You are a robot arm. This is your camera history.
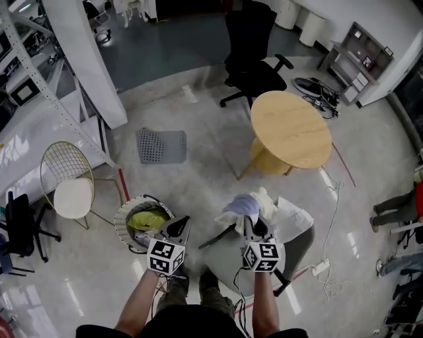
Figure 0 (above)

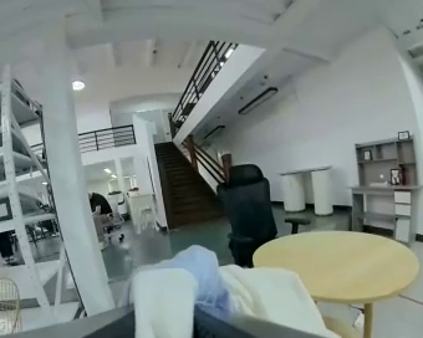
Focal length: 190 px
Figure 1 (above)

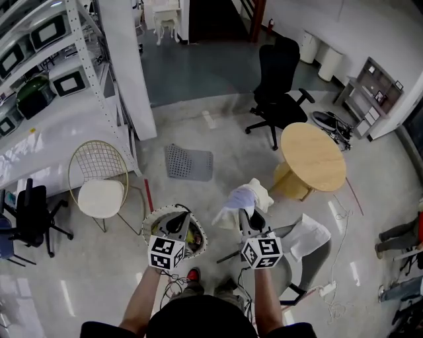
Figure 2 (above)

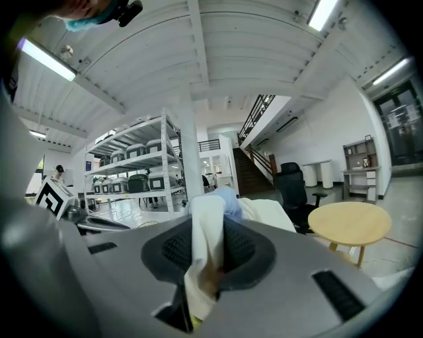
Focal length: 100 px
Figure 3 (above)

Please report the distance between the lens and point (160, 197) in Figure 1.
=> 3.36 metres
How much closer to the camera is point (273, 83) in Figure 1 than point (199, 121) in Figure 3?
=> 3.50 metres
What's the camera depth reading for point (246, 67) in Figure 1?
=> 2.87 metres
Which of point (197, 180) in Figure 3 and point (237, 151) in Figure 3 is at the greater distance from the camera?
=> Point (237, 151) in Figure 3
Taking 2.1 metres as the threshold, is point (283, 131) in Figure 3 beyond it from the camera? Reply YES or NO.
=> YES
